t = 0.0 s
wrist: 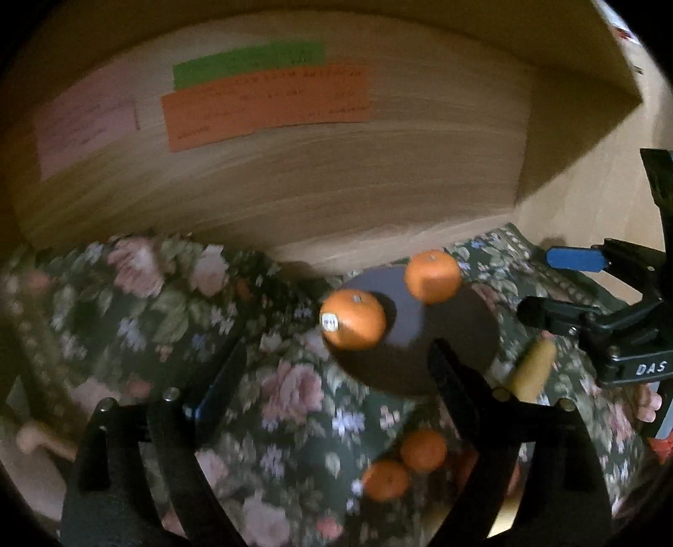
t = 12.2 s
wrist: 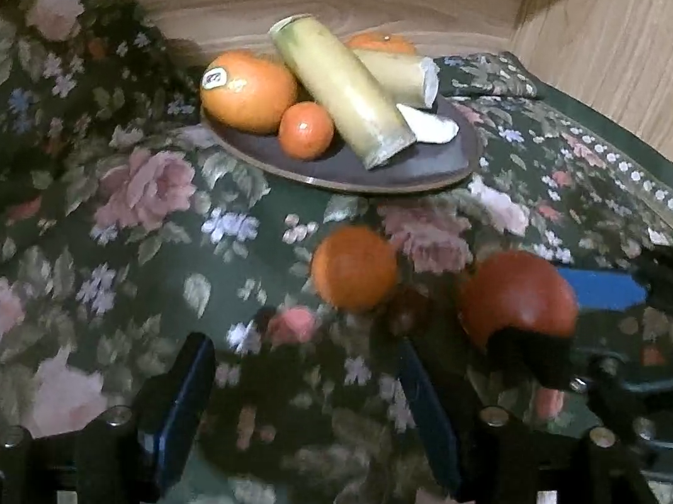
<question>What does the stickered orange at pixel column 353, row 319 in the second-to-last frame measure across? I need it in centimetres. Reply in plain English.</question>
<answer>The stickered orange at pixel column 353, row 319 in the second-to-last frame: about 6.2 cm.</answer>
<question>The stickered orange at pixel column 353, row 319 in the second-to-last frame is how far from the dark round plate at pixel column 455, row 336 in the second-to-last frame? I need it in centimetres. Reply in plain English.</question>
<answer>Estimated: 12.2 cm.</answer>
